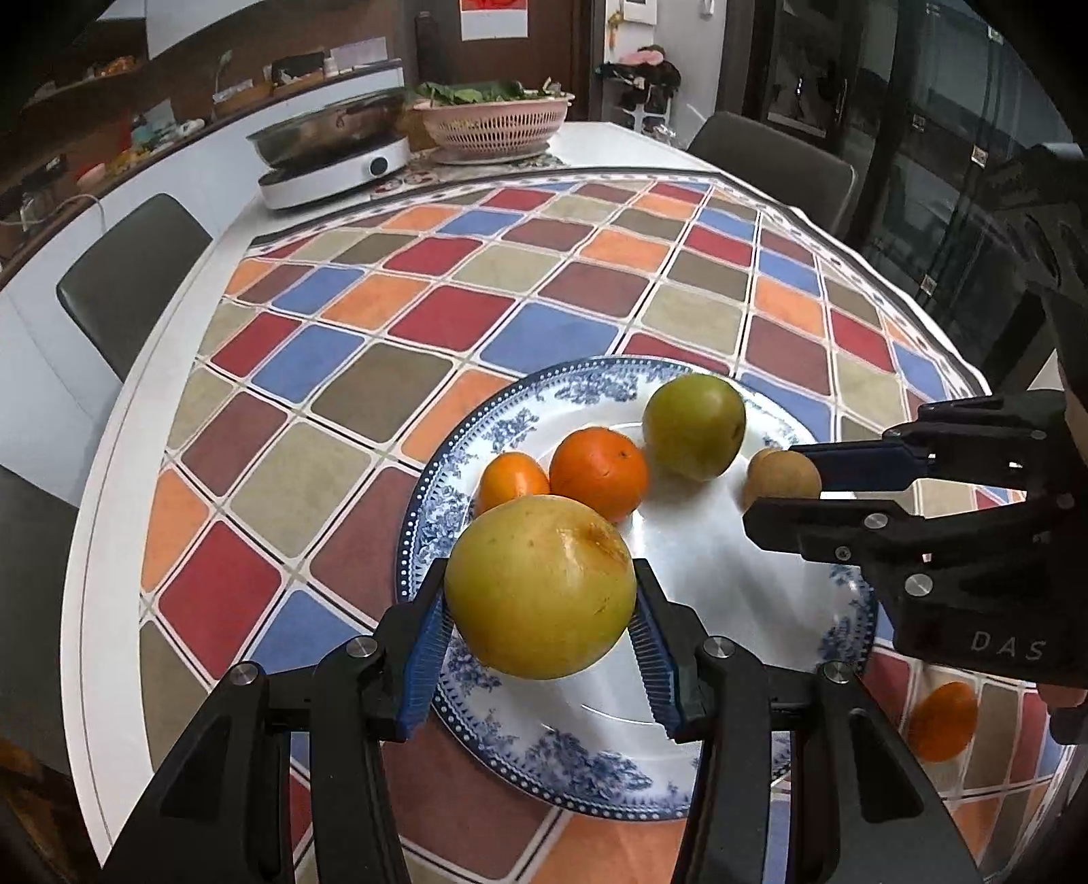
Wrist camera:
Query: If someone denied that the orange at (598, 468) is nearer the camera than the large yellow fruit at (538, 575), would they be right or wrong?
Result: right
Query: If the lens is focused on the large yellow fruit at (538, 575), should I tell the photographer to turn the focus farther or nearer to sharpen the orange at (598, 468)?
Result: farther
